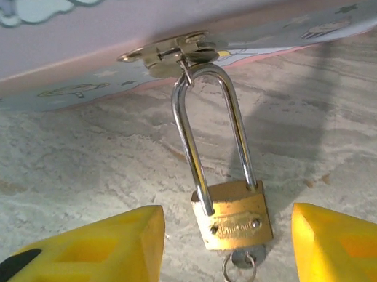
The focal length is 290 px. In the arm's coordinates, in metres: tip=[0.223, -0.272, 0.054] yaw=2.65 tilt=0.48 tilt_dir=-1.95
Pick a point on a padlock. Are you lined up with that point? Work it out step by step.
Padlock: at (233, 217)
Spot straight below the gripper: (229, 203)
Offset right in the picture ≈ 0.001 m
Offset up in the picture ≈ -0.006 m
Picture right, in the arm's axes = (cos(yaw), sin(yaw)) = (cos(2.65), sin(2.65)) = (-0.882, 0.472)
Picture up, in the arm's axes = (-sin(yaw), cos(yaw)) = (-0.472, -0.882)
Move = offset right · picture right + offset up · picture up = 0.001 · (-0.882, 0.472) + (-0.006) · (-0.472, -0.882) = (0.002, 0.006) m
New position = tip + move = (0.223, -0.272) + (0.002, 0.006) = (0.225, -0.266) m
Length of the move = √(0.002² + 0.006²) = 0.006 m
Lined up (within 0.02 m)? 0.006 < 0.02, so yes
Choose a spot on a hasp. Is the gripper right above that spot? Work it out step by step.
Hasp: at (176, 55)
Spot straight below the gripper: (229, 203)
Offset right in the picture ≈ -0.012 m
Offset up in the picture ≈ 0.050 m
Picture right, in the arm's axes = (cos(yaw), sin(yaw)) = (cos(2.65), sin(2.65)) = (-0.882, 0.472)
Picture up, in the arm's axes = (-sin(yaw), cos(yaw)) = (-0.472, -0.882)
Move = offset right · picture right + offset up · picture up = -0.012 · (-0.882, 0.472) + 0.050 · (-0.472, -0.882) = (-0.013, -0.050) m
New position = tip + move = (0.223, -0.272) + (-0.013, -0.050) = (0.210, -0.322) m
Length of the move = √((-0.013)² + (-0.050)²) = 0.052 m
Lined up (within 0.02 m)? 0.052 ≥ 0.02, so no
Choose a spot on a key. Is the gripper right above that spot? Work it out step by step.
Key: at (242, 264)
Spot straight below the gripper: (229, 203)
Offset right in the picture ≈ 0.005 m
Offset up in the picture ≈ -0.034 m
Picture right, in the arm's axes = (cos(yaw), sin(yaw)) = (cos(2.65), sin(2.65)) = (-0.882, 0.472)
Picture up, in the arm's axes = (-sin(yaw), cos(yaw)) = (-0.472, -0.882)
Move = offset right · picture right + offset up · picture up = 0.005 · (-0.882, 0.472) + (-0.034) · (-0.472, -0.882) = (0.012, 0.032) m
New position = tip + move = (0.223, -0.272) + (0.012, 0.032) = (0.235, -0.240) m
Length of the move = √(0.012² + 0.032²) = 0.034 m
Lined up (within 0.02 m)? 0.034 ≥ 0.02, so no
